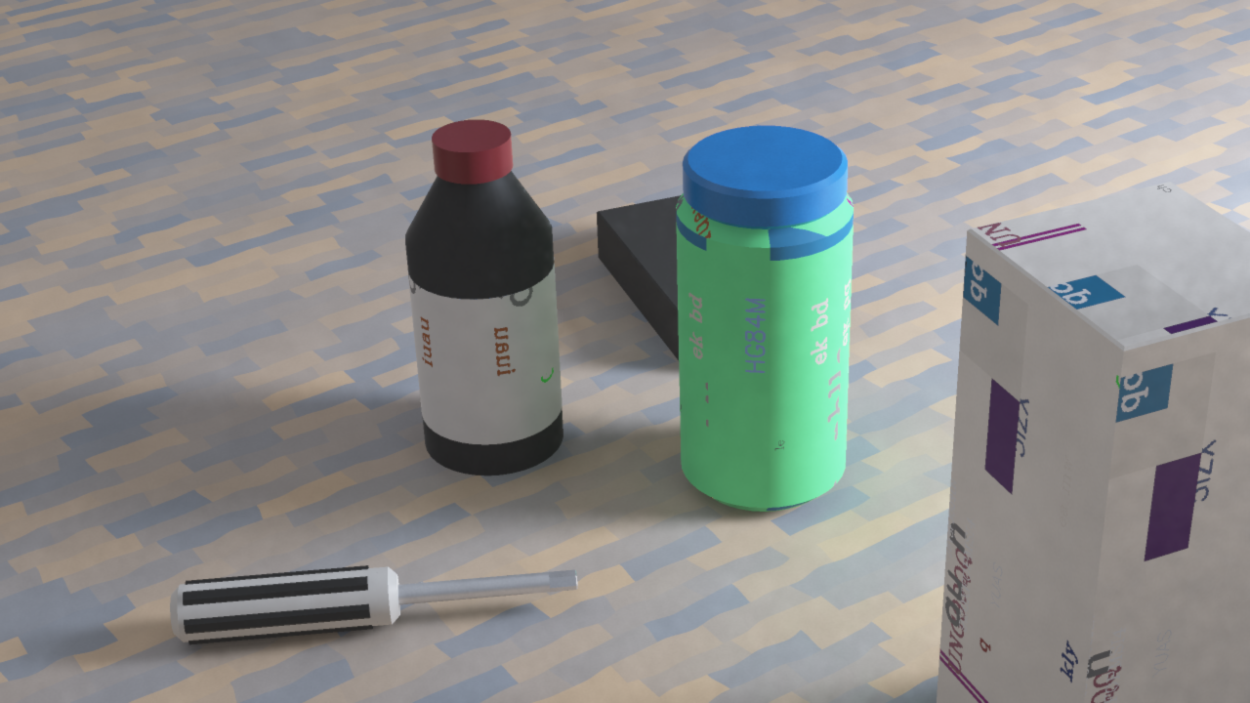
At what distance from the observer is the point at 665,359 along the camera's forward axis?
0.862 meters

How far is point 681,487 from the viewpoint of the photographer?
0.777m

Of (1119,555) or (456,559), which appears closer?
(1119,555)

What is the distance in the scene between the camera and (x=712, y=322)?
0.720 meters

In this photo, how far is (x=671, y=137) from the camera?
1063 millimetres

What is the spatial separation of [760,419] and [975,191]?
1.014ft

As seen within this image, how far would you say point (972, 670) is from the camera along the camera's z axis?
62.8 cm

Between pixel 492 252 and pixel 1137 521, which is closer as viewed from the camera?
pixel 1137 521

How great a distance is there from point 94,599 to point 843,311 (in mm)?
296

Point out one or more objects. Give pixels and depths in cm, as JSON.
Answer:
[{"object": "bottle", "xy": [483, 309], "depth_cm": 74.9}]

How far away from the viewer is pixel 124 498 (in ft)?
2.567

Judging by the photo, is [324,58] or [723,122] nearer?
[723,122]

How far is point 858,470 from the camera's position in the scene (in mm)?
784

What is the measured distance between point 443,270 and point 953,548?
0.756ft

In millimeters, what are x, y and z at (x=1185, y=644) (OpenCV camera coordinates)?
(163, 85, 574)

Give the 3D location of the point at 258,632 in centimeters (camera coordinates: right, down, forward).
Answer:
(-12.9, 9.9, 69.6)

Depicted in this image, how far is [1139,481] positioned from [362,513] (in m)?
0.338

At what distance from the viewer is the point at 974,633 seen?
2.038 feet
